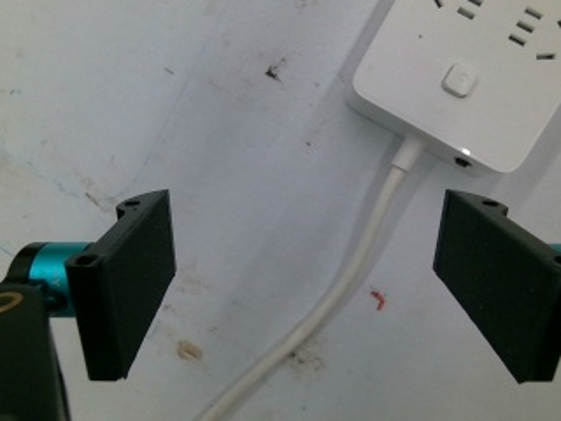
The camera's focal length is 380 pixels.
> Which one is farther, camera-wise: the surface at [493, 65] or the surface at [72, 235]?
The surface at [72, 235].
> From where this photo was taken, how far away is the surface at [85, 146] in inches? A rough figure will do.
Approximately 9 in.
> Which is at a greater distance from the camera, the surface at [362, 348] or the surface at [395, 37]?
The surface at [362, 348].
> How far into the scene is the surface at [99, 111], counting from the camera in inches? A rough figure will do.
Approximately 8 in.
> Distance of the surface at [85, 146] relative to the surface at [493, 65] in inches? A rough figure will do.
Approximately 8 in.
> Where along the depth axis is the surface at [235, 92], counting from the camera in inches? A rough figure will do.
Approximately 8 in.
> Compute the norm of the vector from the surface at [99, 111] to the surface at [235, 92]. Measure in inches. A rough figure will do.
Approximately 3 in.
